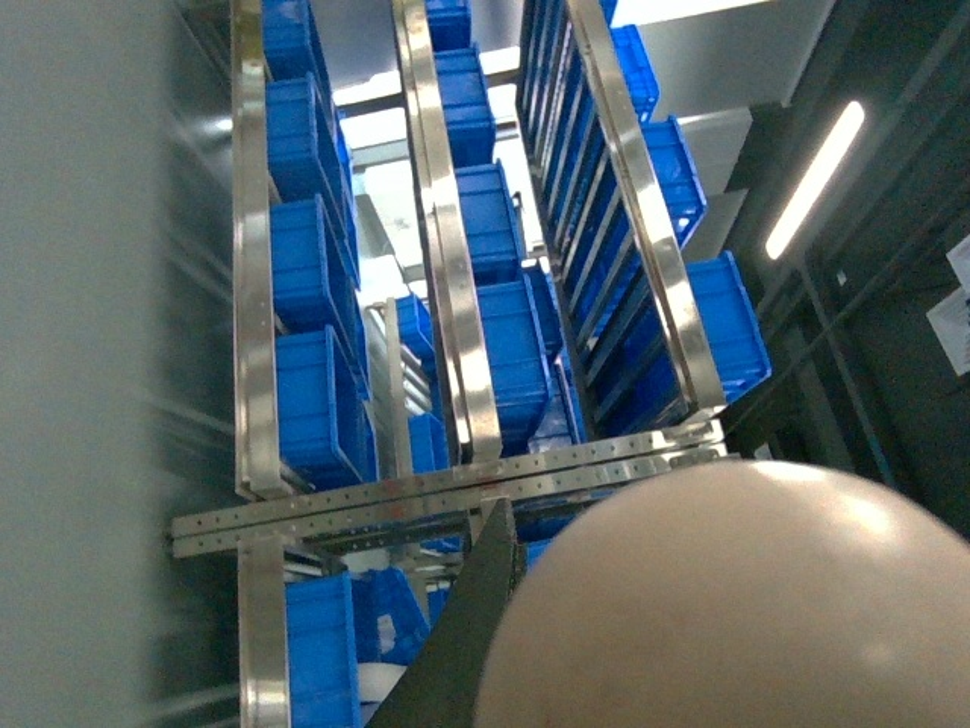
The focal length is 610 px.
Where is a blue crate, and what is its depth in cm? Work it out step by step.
Pixel: (325, 690)
Opposite edges: (288, 655), (355, 650)
Size in pixels = √((355 − 288)² + (655 − 650)²) = 67 px
Physical size ≈ 15.4 cm
Distance = focal length × physical size ÷ size in pixels = 610 × 15.4 ÷ 67 = 140.2 cm
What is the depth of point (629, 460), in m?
1.61
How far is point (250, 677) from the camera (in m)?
1.36
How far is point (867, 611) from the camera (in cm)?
6.1
